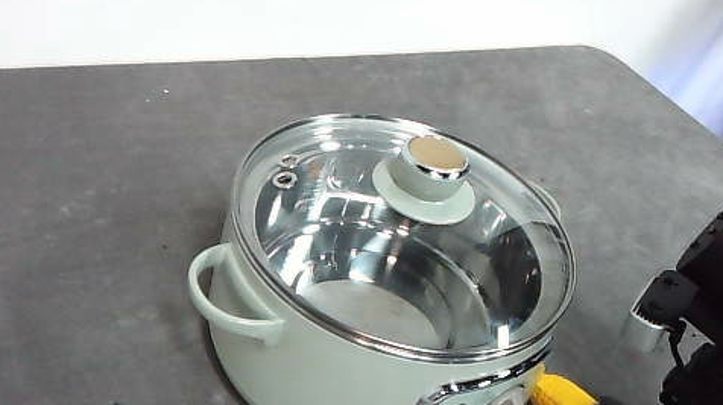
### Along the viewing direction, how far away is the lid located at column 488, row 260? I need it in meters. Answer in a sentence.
From the lens, the lid located at column 488, row 260 is about 0.541 meters away.

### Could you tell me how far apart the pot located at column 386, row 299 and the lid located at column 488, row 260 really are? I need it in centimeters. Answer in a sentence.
The 3D distance between the pot located at column 386, row 299 and the lid located at column 488, row 260 comes to 9.5 centimeters.

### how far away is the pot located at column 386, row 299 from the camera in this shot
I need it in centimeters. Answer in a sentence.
The pot located at column 386, row 299 has a depth from the camera of 58.4 centimeters.

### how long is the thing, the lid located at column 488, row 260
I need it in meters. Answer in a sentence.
The overall length of the lid located at column 488, row 260 works out to 0.235 meters.

